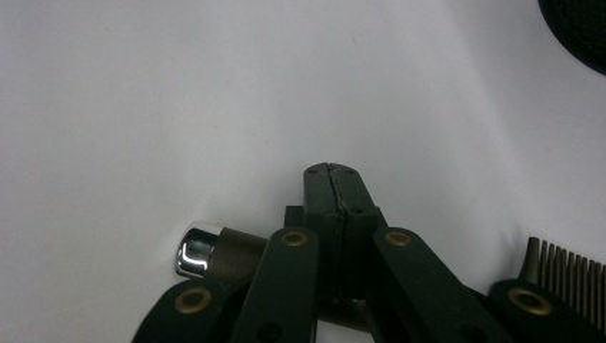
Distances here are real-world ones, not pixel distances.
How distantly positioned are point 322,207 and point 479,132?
8.7cm

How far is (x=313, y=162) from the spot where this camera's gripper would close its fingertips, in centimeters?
1.2

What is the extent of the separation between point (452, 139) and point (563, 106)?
53 millimetres

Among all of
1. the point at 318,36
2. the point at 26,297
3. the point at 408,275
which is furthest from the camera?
the point at 318,36

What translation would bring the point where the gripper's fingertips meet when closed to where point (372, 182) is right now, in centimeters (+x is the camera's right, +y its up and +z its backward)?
(1.8, 0.2, -0.5)

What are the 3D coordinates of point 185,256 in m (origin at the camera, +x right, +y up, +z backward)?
(-0.039, -0.029, -0.104)

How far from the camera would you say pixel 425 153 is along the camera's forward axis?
122 millimetres

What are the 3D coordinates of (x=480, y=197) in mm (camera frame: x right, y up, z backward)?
(69, -10, -119)

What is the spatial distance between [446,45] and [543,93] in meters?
0.046

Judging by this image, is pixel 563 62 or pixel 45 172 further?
pixel 563 62

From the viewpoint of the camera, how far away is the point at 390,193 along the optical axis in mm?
117

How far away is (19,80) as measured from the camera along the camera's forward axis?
11.8cm

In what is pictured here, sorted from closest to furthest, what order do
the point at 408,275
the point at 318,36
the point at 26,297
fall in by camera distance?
1. the point at 408,275
2. the point at 26,297
3. the point at 318,36

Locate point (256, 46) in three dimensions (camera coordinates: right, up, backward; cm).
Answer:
(-1.9, 5.1, -12.8)

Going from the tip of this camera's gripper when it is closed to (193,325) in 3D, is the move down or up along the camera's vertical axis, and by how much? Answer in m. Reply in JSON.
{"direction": "down", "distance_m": 0.018}

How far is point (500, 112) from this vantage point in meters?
0.128

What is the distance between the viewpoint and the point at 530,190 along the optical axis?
121mm

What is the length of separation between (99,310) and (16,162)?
62mm

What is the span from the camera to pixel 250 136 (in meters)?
0.119

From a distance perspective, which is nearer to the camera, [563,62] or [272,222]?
[272,222]

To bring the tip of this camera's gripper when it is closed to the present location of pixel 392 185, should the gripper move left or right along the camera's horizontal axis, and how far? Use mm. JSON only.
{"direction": "right", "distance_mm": 25}

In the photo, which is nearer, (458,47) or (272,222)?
(272,222)

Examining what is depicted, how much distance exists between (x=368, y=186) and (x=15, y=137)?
5.17 inches

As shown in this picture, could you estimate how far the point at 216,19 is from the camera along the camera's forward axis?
130 mm

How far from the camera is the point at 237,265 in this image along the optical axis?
87 mm

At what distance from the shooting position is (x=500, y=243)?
0.378ft

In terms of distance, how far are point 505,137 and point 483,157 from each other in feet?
0.044
